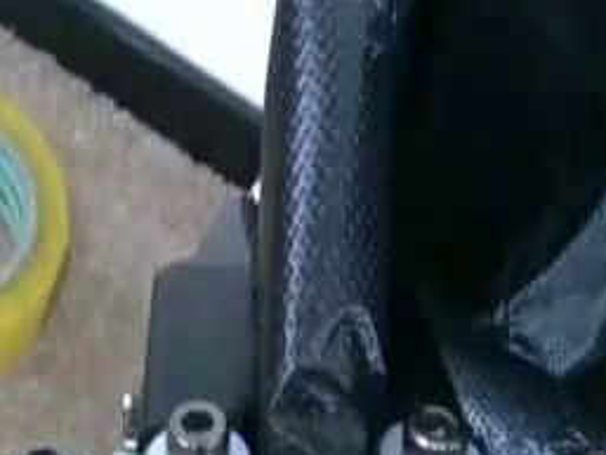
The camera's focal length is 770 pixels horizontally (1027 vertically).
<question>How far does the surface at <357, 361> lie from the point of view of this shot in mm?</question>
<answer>103</answer>
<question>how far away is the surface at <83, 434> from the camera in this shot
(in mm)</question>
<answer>398</answer>
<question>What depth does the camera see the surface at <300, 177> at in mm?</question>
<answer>107</answer>
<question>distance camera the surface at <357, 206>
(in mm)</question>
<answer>107</answer>
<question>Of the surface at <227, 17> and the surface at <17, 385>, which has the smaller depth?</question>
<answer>surface at <17, 385></answer>
